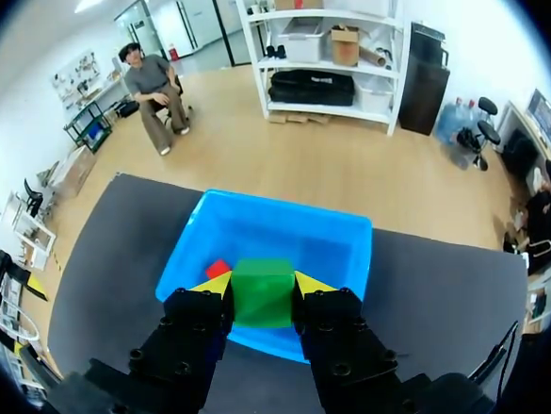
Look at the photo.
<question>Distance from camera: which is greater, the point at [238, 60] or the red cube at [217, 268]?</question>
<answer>As for the point at [238, 60] and the red cube at [217, 268], the farther away is the point at [238, 60].</answer>
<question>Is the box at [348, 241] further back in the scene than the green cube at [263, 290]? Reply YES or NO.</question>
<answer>YES</answer>
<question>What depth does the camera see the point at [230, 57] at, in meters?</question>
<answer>From the lens, the point at [230, 57] is about 2.526 meters away.</answer>
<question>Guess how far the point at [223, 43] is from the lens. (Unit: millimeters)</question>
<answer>The point at [223, 43] sits 2602 millimeters from the camera.</answer>
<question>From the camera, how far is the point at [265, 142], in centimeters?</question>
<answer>The range from the camera to the point at [265, 142] is 151.3 centimeters.</answer>
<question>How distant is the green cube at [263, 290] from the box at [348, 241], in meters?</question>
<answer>Taking depth into account, the box at [348, 241] and the green cube at [263, 290] are 0.197 meters apart.</answer>
